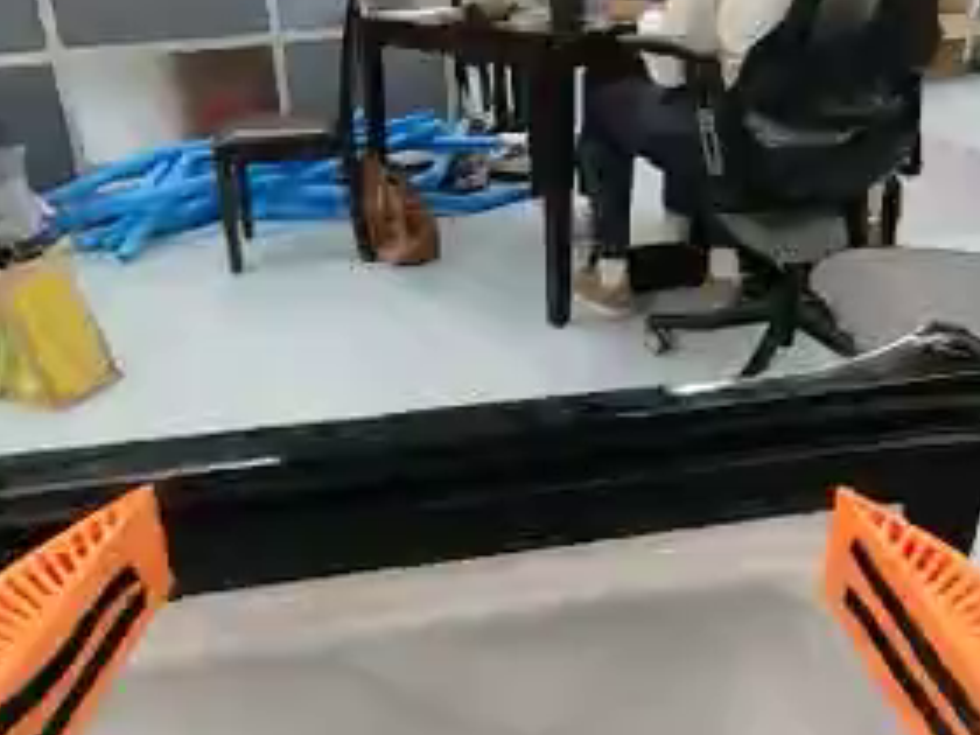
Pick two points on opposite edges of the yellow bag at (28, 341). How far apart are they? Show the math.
Actual size ≈ 32.7 cm
Opposite edges: (28, 264), (28, 400)
Apparent size = 400 − 264 = 136 px
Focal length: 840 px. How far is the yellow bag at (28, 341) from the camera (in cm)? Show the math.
Depth = focal length × actual size / apparent size = 840 × 32.7 / 136 = 202.0 cm
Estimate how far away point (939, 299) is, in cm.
96.4
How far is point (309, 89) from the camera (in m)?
3.820
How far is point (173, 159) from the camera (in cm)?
335.7
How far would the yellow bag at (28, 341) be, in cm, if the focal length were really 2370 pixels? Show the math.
Depth = focal length × actual size / apparent size = 2370 × 32.7 / 136 = 569.8 cm
